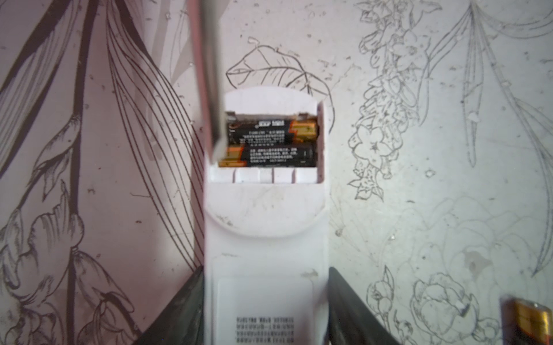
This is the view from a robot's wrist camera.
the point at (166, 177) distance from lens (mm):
104
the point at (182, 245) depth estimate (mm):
101
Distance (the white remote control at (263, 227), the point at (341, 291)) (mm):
38
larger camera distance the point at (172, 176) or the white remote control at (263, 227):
point at (172, 176)
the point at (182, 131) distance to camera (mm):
106
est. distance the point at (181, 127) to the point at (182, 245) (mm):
59
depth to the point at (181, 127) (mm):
106
